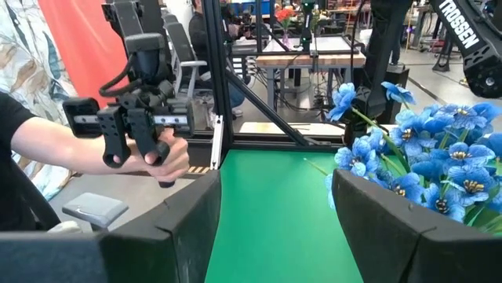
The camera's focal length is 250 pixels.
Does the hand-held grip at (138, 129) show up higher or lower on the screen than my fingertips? Higher.
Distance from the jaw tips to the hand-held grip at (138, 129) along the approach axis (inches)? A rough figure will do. 8 inches.
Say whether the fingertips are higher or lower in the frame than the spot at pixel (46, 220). Higher.
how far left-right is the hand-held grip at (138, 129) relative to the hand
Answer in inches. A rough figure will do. Left by 6 inches.
